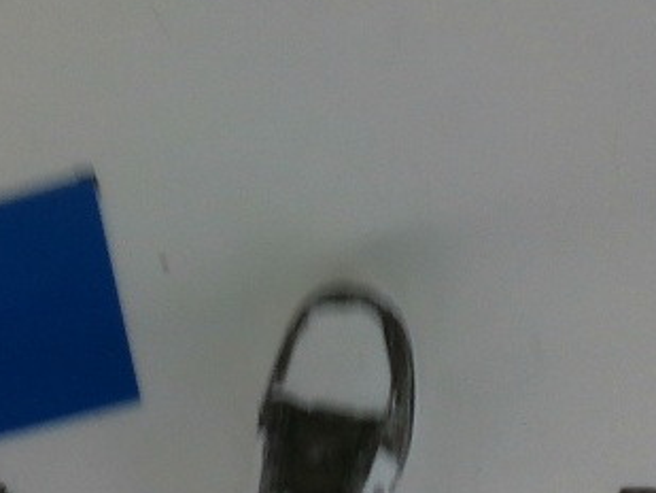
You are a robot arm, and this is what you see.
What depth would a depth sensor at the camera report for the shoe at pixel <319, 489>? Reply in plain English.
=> Looking through the camera, the shoe at pixel <319, 489> is about 0.290m away.
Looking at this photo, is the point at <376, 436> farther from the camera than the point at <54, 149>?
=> no
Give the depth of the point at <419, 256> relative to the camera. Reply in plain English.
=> The distance between the lens and the point at <419, 256> is 0.364m.
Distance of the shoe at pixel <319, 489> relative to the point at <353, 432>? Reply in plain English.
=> A string stretched from the point at <353, 432> to the shoe at pixel <319, 489> would measure 0.022m.
